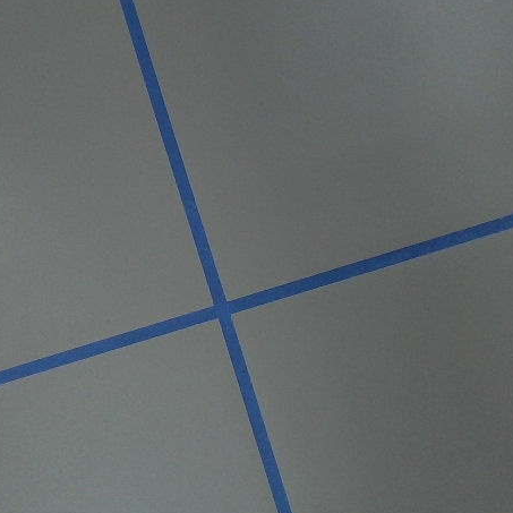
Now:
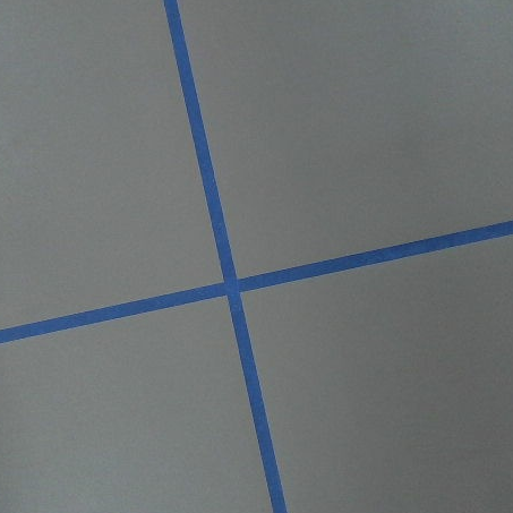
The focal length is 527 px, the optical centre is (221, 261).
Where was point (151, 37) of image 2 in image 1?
[121, 72]
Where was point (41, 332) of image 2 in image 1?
[39, 370]
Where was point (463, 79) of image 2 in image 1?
[430, 87]
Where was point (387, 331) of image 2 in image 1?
[378, 339]
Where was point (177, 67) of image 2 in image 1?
[149, 99]
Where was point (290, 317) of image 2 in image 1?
[282, 334]
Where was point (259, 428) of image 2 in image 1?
[261, 445]
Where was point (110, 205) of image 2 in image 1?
[96, 240]
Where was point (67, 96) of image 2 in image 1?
[44, 137]
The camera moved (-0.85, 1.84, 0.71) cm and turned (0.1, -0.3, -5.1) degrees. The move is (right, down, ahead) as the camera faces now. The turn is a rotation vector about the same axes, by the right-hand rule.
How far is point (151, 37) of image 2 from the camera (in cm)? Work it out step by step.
Match in image 1: (121, 72)
Lens distortion: small
Corrected for the turn = (121, 72) rotated by (-0.1, 0.3, 5.1) degrees = (141, 65)
Shift in y = 65 - 37 = 28 px
Pixels from centre = 65 - 261 = -196 px
Depth = (focal length * move down - pixels from centre * move ahead) / shift = (527 * 1.84 - (-196) * 0.71) / 28 = (969.68 - (-139.16)) / 28 = 1108.84 / 28 = 39.6 cm
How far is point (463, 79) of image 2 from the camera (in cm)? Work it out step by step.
Match in image 1: (430, 87)
Lens distortion: small
Corrected for the turn = (430, 87) rotated by (-0.1, 0.3, 5.1) degrees = (448, 107)
Shift in y = 107 - 79 = 28 px
Pixels from centre = 107 - 261 = -154 px
Depth = (focal length * move down - pixels from centre * move ahead) / shift = (527 * 1.84 - (-154) * 0.71) / 28 = (969.68 - (-109.34)) / 28 = 1079.02 / 28 = 38.5 cm
